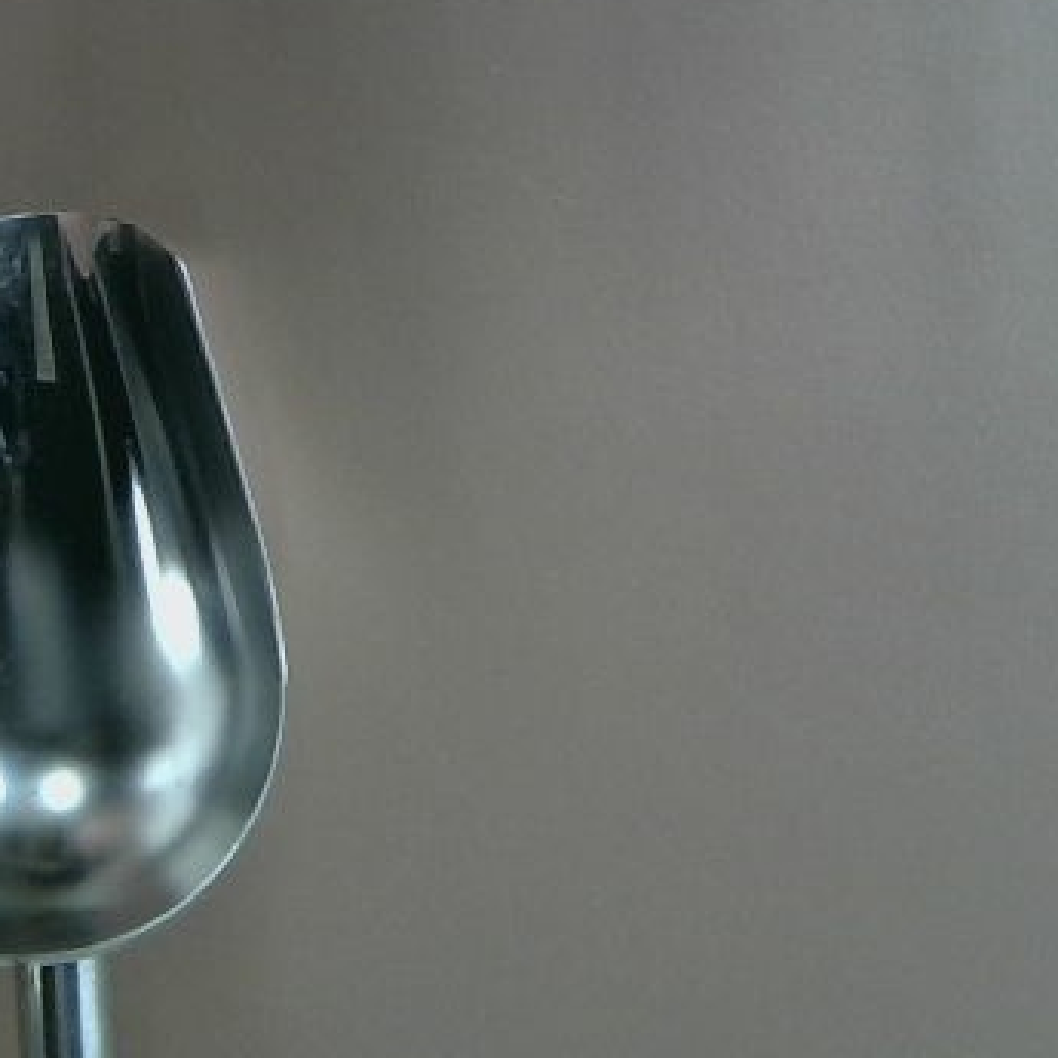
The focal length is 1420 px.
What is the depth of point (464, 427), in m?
0.317
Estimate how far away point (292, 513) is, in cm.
31.7
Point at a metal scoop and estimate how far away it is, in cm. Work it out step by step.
Pixel: (38, 667)
Endpoints: (3, 960), (85, 219)
Size in pixels = √((85 − 3)² + (960 − 219)²) = 746 px
Actual size ≈ 15.1 cm
Depth = focal length × actual size ÷ size in pixels = 1420 × 15.1 ÷ 746 = 28.7 cm
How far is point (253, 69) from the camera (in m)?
0.310
